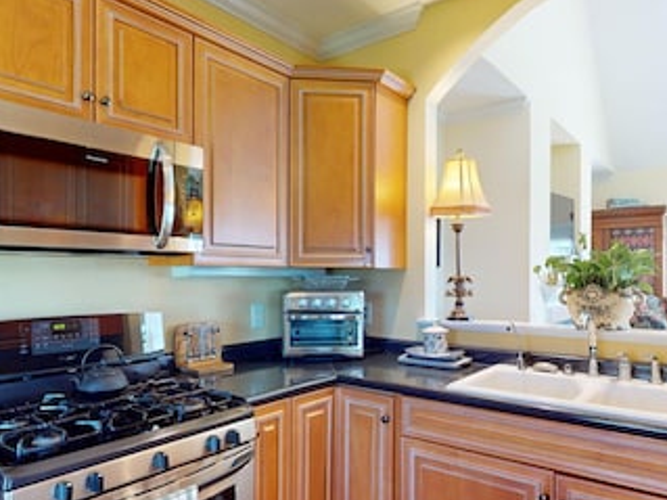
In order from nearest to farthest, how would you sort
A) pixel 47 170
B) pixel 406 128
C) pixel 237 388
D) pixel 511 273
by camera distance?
1. pixel 47 170
2. pixel 237 388
3. pixel 406 128
4. pixel 511 273

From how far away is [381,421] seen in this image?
197cm

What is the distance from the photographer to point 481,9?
8.10 ft

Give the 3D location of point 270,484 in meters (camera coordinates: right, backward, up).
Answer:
(-0.22, -1.82, -0.85)

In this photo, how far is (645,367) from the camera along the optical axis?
200 cm

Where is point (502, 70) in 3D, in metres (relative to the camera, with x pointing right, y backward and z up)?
(1.14, -3.52, 1.19)

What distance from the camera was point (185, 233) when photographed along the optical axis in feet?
6.29

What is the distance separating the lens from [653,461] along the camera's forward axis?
142 cm

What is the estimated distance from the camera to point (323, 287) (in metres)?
2.79

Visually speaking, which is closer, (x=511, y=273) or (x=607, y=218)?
(x=511, y=273)

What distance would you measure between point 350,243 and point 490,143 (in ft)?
7.39

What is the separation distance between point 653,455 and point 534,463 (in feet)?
1.11

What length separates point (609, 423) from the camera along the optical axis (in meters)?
1.47

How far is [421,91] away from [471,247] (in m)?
1.92

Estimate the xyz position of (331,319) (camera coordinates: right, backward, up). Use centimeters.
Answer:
(-1, -244, -34)

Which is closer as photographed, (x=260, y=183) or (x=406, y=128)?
(x=260, y=183)

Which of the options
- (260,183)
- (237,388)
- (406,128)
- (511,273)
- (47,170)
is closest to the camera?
(47,170)

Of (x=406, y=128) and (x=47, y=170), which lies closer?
(x=47, y=170)

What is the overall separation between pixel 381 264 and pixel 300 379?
75 cm

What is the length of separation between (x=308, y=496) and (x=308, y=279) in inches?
46.8

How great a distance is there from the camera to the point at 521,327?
2.34 metres

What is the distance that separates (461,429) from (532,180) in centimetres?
275

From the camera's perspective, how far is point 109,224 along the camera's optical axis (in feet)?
5.57
